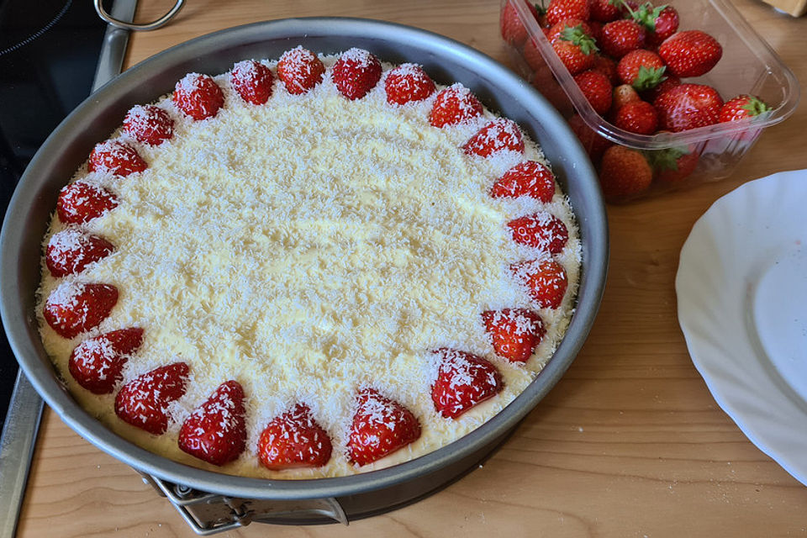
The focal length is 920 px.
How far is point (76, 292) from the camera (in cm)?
41.8
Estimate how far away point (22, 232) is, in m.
0.43
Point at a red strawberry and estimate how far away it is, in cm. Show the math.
Position in the image: (217, 426)
Edge pixels: (200, 459), (239, 383)
Apparent size = sqrt((239 - 200)**2 + (459 - 383)**2) = 85 px
Real size ~ 3.6 cm
Depth = focal length * real size / apparent size = 920 * 3.6 / 85 = 39.0 cm
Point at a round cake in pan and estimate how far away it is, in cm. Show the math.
Position in the image: (306, 270)
Edge pixels: (41, 299), (575, 236)
Apparent size = sqrt((575 - 41)**2 + (299 - 236)**2) = 538 px
Real size ~ 25.8 cm
Depth = focal length * real size / apparent size = 920 * 25.8 / 538 = 44.1 cm
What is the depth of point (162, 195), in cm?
47.1
